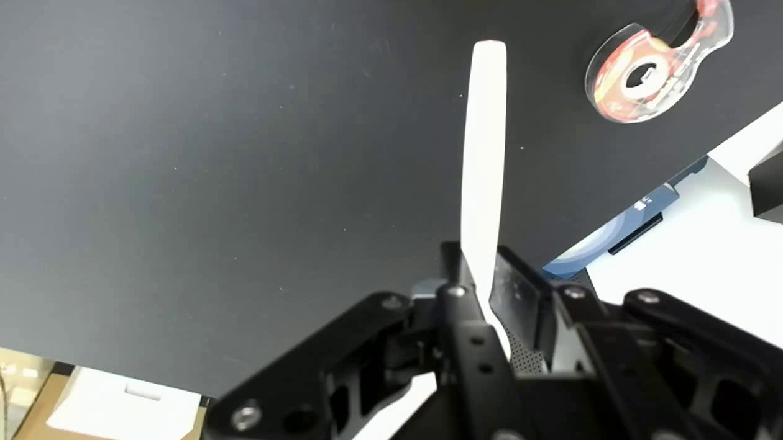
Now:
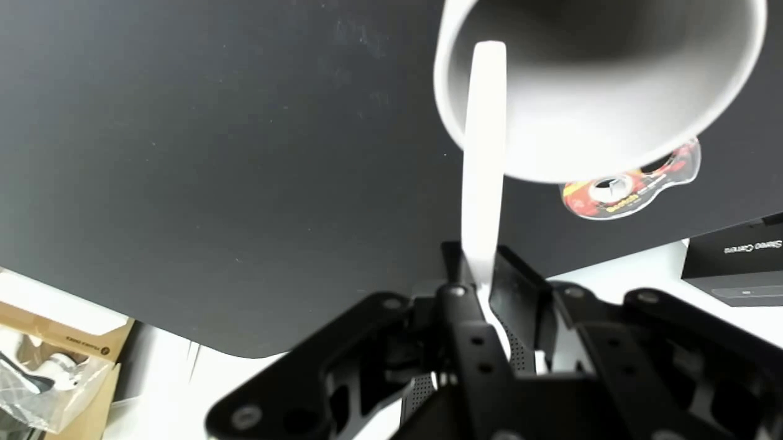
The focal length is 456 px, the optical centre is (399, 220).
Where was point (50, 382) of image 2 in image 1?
out of view
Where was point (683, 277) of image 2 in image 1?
[755, 213]
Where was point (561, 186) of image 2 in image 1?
[590, 92]
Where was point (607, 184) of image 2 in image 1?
[640, 77]
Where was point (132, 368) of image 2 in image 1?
out of view
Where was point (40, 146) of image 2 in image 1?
[72, 202]
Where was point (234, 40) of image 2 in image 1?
[228, 22]
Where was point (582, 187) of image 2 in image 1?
[614, 83]
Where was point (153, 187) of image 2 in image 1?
[184, 220]
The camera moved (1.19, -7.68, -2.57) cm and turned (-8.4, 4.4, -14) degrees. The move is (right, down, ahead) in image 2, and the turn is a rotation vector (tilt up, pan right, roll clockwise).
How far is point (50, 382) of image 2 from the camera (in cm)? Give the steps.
In image 1: out of view, so can't triangulate
Depth by eye ~ 210.5 cm
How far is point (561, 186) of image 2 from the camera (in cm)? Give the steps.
In image 1: (590, 92)
Lens distortion: small
Without the rotation = (590, 92) rotated by (8.4, -4.4, 14) degrees = (591, 70)
Parallax in y = 70 - 186 = -116 px
Pixels from centre = 70 - 220 = -150 px
Depth = (focal length * move down - pixels from centre * move ahead) / parallax = (456 * (-7.68) - (-150) * (-2.57)) / (-116) = (-3502.08 - 385.5) / (-116) = -3887.58 / (-116) = 33.5 cm
